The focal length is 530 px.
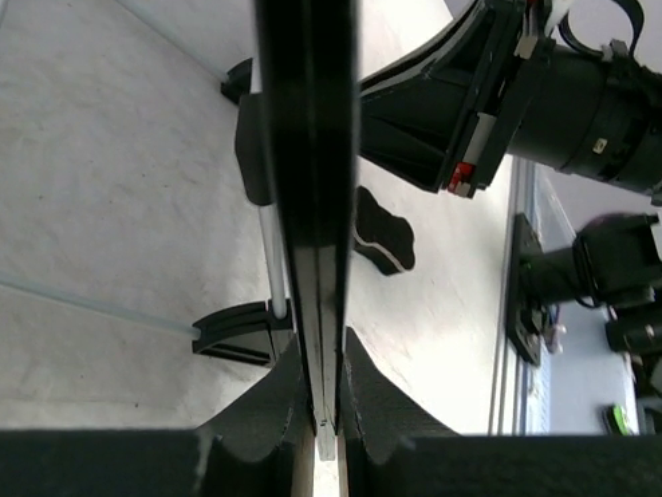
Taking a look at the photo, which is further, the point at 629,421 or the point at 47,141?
the point at 629,421

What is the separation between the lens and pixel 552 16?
22.9 cm

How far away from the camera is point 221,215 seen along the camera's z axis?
0.845 ft

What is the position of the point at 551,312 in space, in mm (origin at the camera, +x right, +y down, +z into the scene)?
(268, 78, 633)

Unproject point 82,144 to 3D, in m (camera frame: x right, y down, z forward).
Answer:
(-0.098, -0.041, 0.209)

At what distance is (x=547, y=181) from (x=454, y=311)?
1.615 feet

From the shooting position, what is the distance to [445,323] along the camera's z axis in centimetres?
42.5

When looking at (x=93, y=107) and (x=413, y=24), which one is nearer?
(x=93, y=107)

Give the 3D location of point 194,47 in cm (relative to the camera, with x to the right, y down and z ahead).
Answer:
(-7.0, -10.3, 27.4)

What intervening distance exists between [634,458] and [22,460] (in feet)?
0.126

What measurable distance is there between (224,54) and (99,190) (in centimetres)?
12.1

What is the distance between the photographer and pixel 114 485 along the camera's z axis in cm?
3.1

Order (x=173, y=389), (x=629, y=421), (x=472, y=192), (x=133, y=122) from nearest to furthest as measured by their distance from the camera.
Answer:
1. (x=173, y=389)
2. (x=133, y=122)
3. (x=472, y=192)
4. (x=629, y=421)

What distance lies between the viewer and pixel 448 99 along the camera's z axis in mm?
258

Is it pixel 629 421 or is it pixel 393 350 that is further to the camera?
pixel 629 421

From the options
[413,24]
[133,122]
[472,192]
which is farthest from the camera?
[413,24]

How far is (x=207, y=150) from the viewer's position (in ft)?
0.860

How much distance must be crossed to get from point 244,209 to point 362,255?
4.10 inches

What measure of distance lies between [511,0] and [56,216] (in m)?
0.203

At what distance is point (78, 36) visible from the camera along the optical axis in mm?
221

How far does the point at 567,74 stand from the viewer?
24.4cm

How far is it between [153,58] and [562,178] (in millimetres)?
751

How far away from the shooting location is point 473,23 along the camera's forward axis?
0.767 feet
